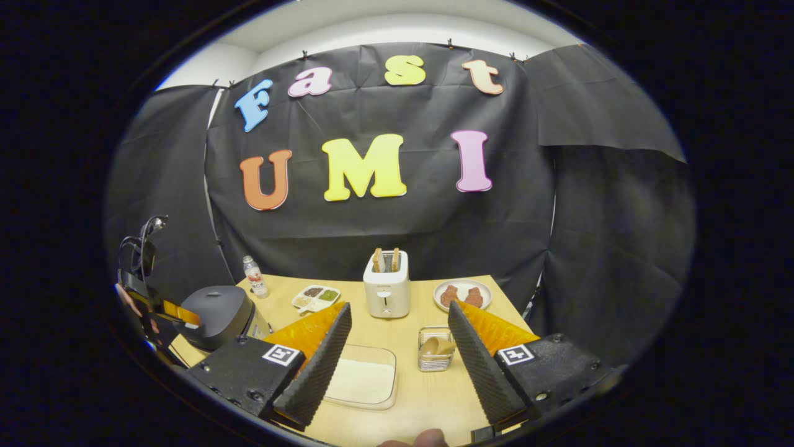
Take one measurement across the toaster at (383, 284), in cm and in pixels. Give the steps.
Actual size ~ 11.8 cm
Endpoints: (364, 285), (408, 283)
Apparent size = sqrt((408 - 364)**2 + (285 - 283)**2) = 44 px
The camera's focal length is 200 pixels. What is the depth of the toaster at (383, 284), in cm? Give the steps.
Depth = focal length * actual size / apparent size = 200 * 11.8 / 44 = 53.6 cm
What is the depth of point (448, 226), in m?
0.856
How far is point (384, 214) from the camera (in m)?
0.848
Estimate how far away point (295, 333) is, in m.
0.087
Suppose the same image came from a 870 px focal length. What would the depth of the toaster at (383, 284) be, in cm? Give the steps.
Depth = focal length * actual size / apparent size = 870 * 11.8 / 44 = 233.3 cm
